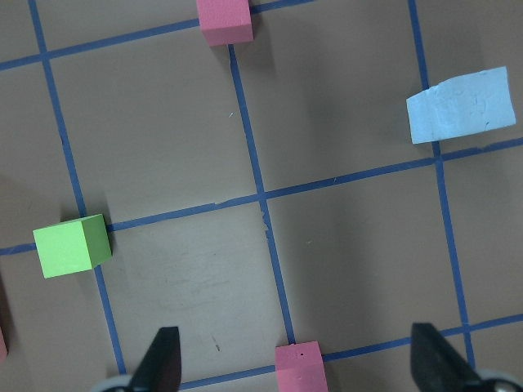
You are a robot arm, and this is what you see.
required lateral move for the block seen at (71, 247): left
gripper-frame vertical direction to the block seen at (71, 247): down
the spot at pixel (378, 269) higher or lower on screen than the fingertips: higher
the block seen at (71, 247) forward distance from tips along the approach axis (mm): 288
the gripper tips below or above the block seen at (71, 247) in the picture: below
